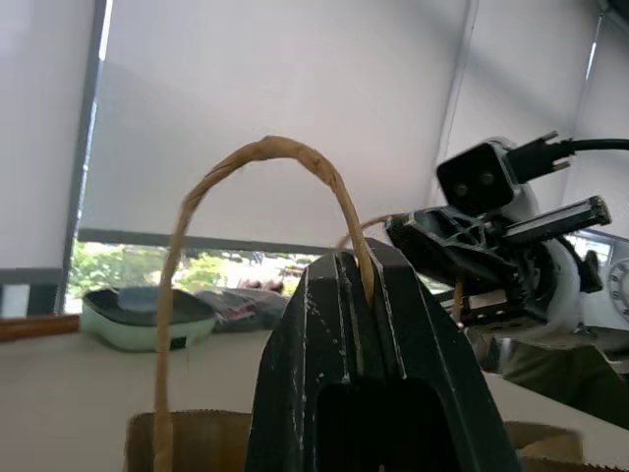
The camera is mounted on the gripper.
From where this photo was taken, how far away is the surface at 445,238?
[A] 17.7 centimeters [B] 8.9 centimeters
[A]
camera to the surface at 611,291 distance pls
[A] 146.4 centimeters [B] 23.8 centimeters [C] 79.9 centimeters [D] 43.7 centimeters
[B]
Quick one: depth of the surface at 139,14?
[A] 77.1 centimeters [B] 160.8 centimeters [C] 335.7 centimeters
[A]
Tell me the distance from the viewpoint to the surface at 339,324.
[A] 6.5 centimeters [B] 3.3 centimeters [C] 24.7 centimeters [D] 12.7 centimeters
[A]
quick check: the surface at 268,365 or the surface at 89,39 closer to cam?
[A] the surface at 268,365 [B] the surface at 89,39
[A]
Give me the range from the camera to the surface at 68,249.
[A] 74.4 centimeters [B] 111.1 centimeters [C] 49.8 centimeters
[A]
Calculate the distance from the surface at 139,14 to the surface at 339,324.
[A] 149.4 centimeters [B] 91.5 centimeters
[B]
